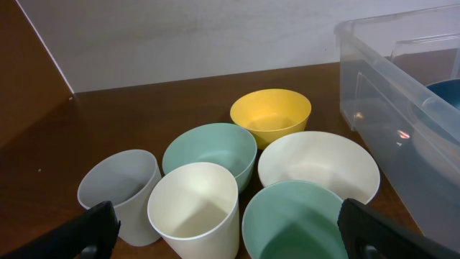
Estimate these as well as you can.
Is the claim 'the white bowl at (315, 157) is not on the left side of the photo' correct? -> yes
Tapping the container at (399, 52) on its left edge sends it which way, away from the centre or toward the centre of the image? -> away from the centre
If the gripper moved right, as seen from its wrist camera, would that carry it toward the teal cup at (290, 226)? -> yes
